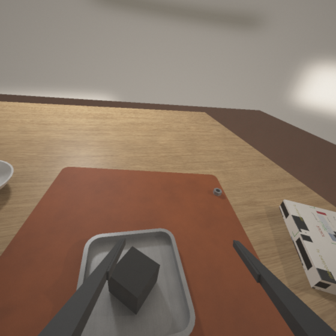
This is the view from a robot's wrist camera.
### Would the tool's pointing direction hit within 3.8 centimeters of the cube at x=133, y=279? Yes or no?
no

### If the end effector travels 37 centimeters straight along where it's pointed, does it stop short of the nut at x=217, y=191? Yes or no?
no

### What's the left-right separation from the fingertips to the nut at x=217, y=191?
10.0 centimeters to the right

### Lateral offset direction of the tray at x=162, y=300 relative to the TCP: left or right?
left

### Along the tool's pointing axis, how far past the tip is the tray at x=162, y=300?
5.1 centimeters

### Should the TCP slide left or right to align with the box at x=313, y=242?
right

